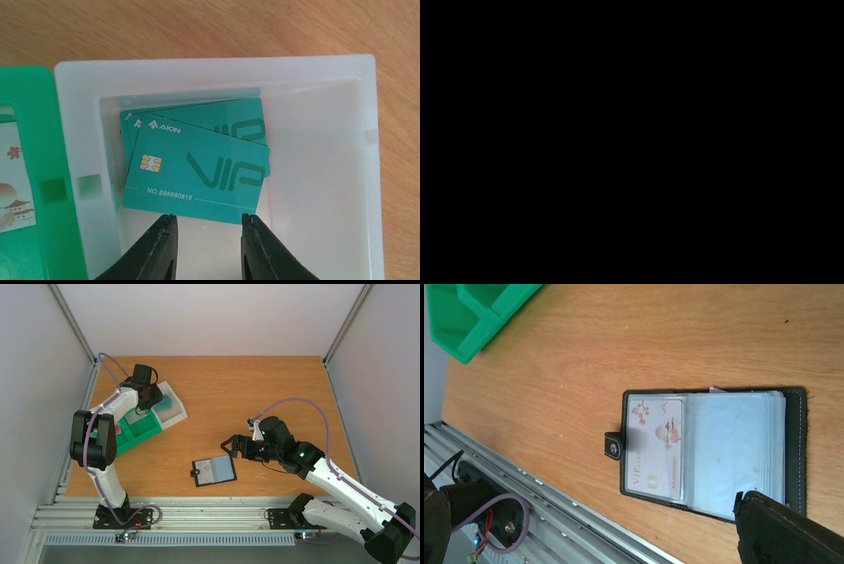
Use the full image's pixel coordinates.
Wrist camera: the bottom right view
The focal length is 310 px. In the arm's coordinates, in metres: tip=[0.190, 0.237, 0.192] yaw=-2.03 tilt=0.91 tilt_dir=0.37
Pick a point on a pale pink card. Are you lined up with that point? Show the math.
Pale pink card: pixel (655, 447)
Going straight down, the gripper lands at: (760, 465)
Offset right in the picture ~ -0.088 m
Offset up in the picture ~ 0.010 m
Picture right, in the arm's axes = (cos(yaw), sin(yaw)) = (cos(-2.03), sin(-2.03)) = (-0.443, -0.896)
Picture up, in the arm's axes = (-sin(yaw), cos(yaw)) = (0.896, -0.443)
Move = offset right * picture right + offset up * picture up = -0.088 * (-0.443, -0.896) + 0.010 * (0.896, -0.443) = (0.048, 0.074) m
Goal = tip + move = (0.190, 0.237) + (0.048, 0.074) = (0.238, 0.311) m
Distance to move = sqrt(0.048**2 + 0.074**2) = 0.088 m
Lined up (within 0.02 m)? 0.088 >= 0.02, so no
